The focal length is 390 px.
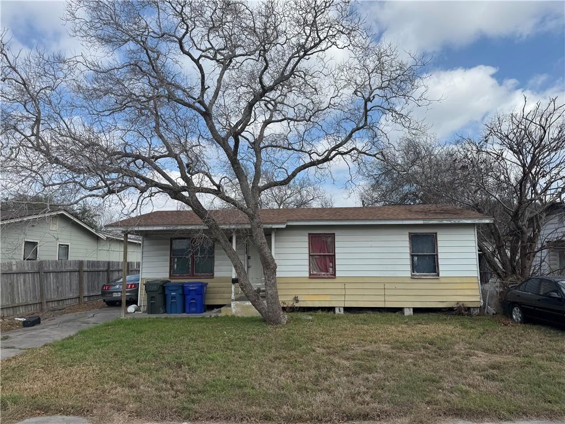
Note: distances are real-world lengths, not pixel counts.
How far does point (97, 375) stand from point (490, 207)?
46.2 feet

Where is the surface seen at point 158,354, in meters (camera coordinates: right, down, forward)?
(-2.24, 2.57, 6.95)

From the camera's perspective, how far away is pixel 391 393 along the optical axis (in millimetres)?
5023

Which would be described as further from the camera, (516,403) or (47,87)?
(47,87)

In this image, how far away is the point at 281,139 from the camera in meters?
11.4

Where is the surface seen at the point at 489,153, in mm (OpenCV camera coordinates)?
(7166, -2019, 13383)

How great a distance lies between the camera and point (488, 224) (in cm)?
1362

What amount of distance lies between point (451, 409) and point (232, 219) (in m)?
7.57

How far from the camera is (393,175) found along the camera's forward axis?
20359 mm

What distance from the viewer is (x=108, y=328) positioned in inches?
380

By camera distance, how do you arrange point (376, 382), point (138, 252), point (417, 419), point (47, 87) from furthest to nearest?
point (138, 252)
point (47, 87)
point (376, 382)
point (417, 419)

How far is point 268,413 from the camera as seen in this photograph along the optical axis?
448cm

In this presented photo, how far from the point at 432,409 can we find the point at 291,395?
171cm

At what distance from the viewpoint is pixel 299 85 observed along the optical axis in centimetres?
1070

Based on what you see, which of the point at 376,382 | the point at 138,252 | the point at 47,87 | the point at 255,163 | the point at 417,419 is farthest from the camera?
the point at 138,252

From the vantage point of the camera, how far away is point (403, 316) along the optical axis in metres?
11.4

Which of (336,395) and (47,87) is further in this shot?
(47,87)

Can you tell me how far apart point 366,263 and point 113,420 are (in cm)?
917

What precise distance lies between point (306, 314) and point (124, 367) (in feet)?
19.8

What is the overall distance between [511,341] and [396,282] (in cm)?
424

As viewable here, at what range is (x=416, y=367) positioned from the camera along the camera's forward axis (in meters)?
6.17

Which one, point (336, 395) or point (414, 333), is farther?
point (414, 333)

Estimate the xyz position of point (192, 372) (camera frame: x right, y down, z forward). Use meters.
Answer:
(-1.39, 2.48, 5.96)
